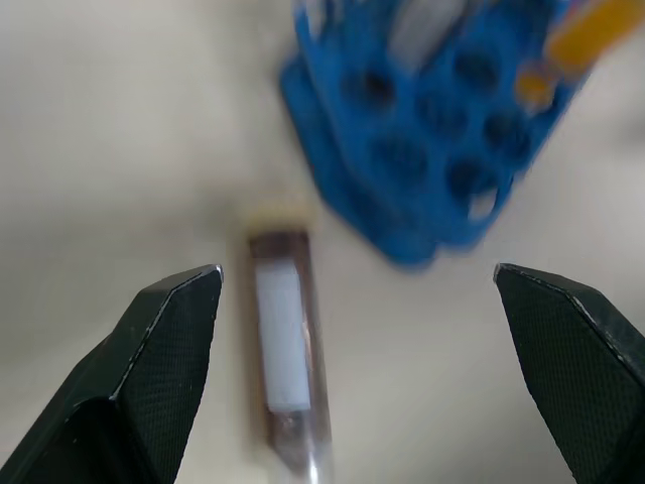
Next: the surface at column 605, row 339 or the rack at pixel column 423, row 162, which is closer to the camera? The surface at column 605, row 339
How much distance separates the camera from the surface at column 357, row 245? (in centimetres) 19.6 cm
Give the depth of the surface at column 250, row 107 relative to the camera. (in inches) 7.6 in
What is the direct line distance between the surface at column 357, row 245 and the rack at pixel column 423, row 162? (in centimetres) 5.2 cm
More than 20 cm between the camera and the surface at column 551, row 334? No
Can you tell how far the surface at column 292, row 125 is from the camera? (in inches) 7.8 in
